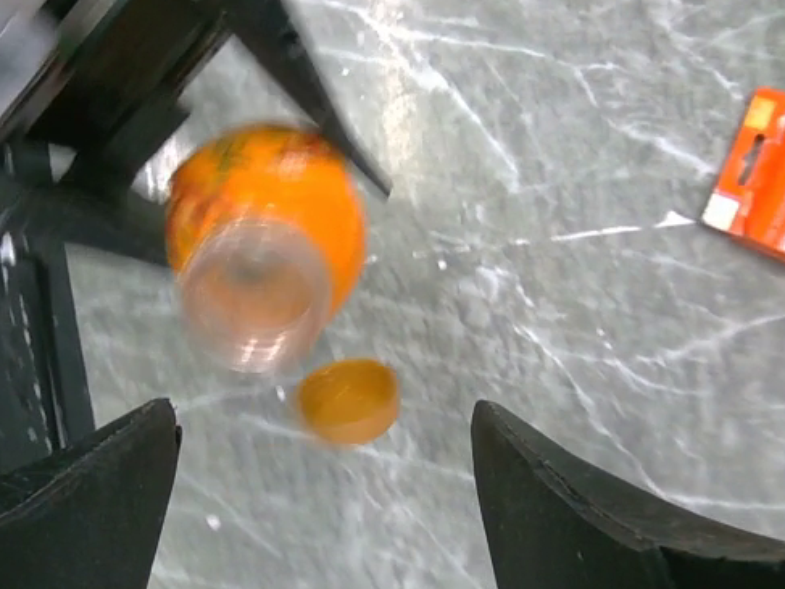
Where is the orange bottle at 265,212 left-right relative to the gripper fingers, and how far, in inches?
Left: 0.7 inches.
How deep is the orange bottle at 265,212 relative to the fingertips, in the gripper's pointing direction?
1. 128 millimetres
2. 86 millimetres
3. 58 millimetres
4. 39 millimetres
3
